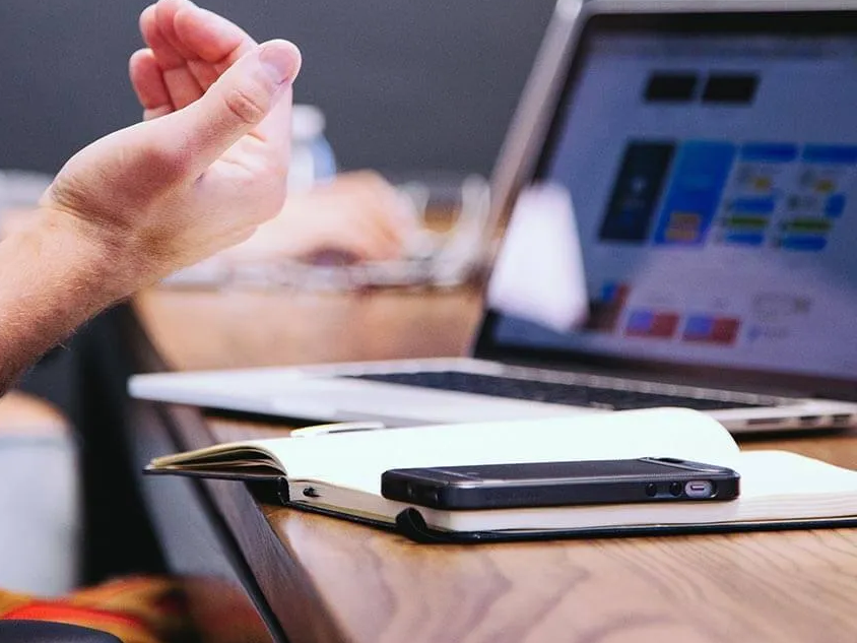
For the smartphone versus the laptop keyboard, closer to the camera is the smartphone.
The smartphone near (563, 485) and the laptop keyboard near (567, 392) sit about 29.8 cm from each other.
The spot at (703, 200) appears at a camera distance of 108.7 cm.
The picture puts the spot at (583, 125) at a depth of 119.0 cm.
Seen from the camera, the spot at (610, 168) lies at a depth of 115.8 cm.
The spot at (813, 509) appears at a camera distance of 76.4 cm.
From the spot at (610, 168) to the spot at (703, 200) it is 8.2 cm.
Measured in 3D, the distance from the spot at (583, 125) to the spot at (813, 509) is 46.0 cm.
